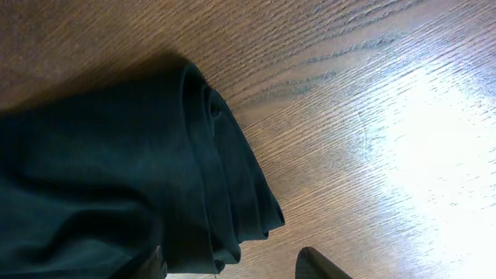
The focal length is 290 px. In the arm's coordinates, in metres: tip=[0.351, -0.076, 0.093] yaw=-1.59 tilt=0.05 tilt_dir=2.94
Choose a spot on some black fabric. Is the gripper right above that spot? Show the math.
Black fabric: pixel (115, 173)
Where the gripper would land: (231, 147)
Error right in the picture ≈ -0.073 m
Error up in the picture ≈ -0.015 m
Picture right, in the arm's axes = (cos(yaw), sin(yaw)) = (cos(-1.59), sin(-1.59)) = (-0.019, -1.000)
Picture up, in the arm's axes = (-sin(yaw), cos(yaw)) = (1.000, -0.019)
Move = error right × picture right + error up × picture up = -0.073 × (-0.019, -1.000) + (-0.015) × (1.000, -0.019) = (-0.014, 0.073) m
New position = tip + move = (0.351, -0.076) + (-0.014, 0.073) = (0.337, -0.003) m
Length of the move = √((-0.014)² + 0.073²) = 0.074 m
Lined up (within 0.02 m)? 0.074 ≥ 0.02, so no
